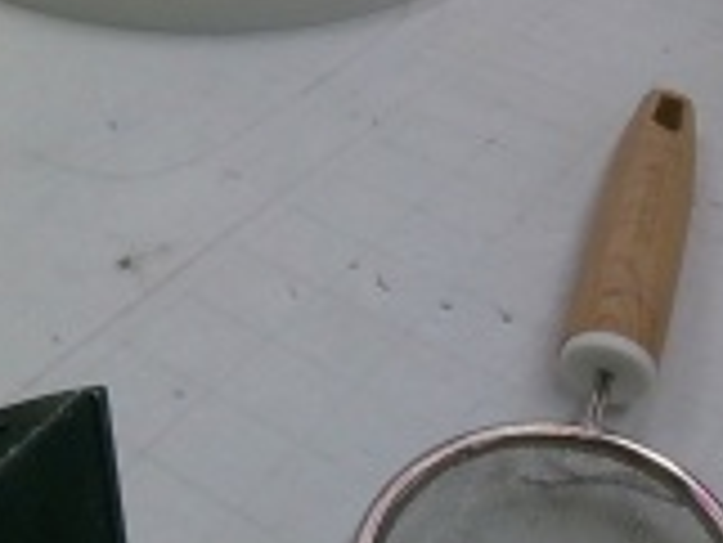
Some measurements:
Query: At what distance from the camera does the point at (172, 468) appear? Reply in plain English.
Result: Approximately 19.2 cm.
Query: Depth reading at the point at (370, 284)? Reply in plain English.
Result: Approximately 23.5 cm.
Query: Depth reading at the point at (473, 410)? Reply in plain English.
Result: 20.5 cm from the camera.
